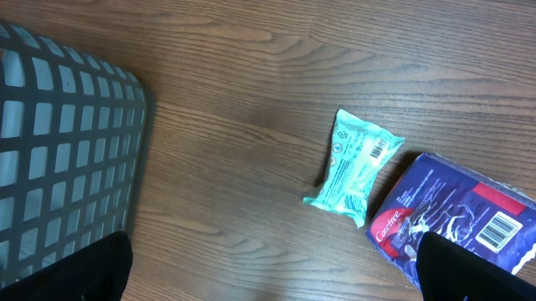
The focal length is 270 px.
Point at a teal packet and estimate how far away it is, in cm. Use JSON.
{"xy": [356, 167], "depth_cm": 32.9}
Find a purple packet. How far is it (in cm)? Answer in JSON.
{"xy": [456, 221], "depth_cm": 24.8}
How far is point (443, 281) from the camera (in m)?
0.076
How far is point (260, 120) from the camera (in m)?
0.372
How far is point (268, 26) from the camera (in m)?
0.355
